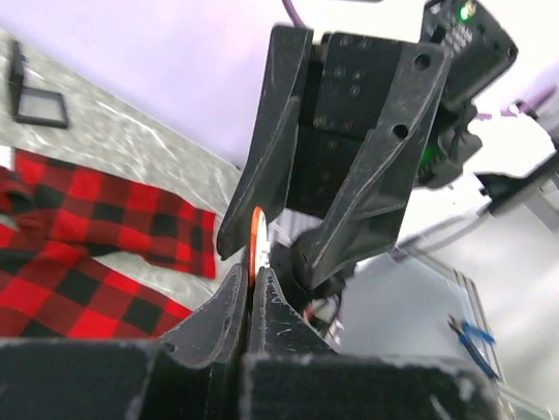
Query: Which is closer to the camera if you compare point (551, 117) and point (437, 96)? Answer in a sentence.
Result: Point (437, 96) is nearer the lens.
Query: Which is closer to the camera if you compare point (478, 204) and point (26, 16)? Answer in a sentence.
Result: Point (478, 204) is nearer the lens.
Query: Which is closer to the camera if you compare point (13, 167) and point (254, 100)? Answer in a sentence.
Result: Point (13, 167) is nearer the lens.
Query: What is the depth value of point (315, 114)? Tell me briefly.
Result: 22 centimeters from the camera.
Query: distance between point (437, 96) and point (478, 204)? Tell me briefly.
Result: roughly 36 centimeters
